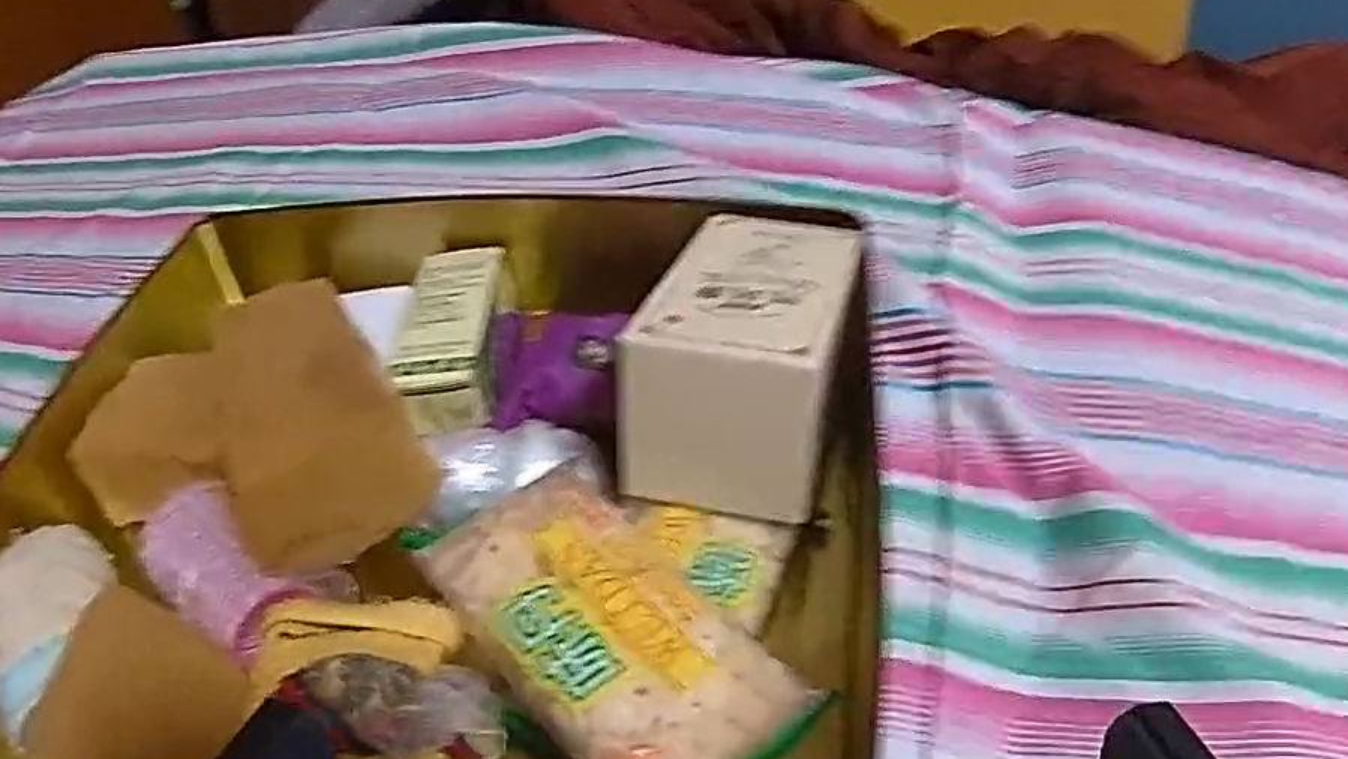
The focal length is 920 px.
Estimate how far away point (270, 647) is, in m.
0.198
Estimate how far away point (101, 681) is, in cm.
18.3
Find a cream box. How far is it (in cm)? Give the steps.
Location: (736, 369)
Opposite edges: (618, 339), (832, 381)
Apparent size = sqrt((832 - 618)^2 + (381 - 339)^2) = 218 px
Real size: about 5.5 cm
Distance from the camera = focal length * real size / apparent size = 920 * 5.5 / 218 = 23.2 cm
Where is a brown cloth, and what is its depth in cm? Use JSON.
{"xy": [1096, 77], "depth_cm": 47.8}
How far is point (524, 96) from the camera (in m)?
0.475
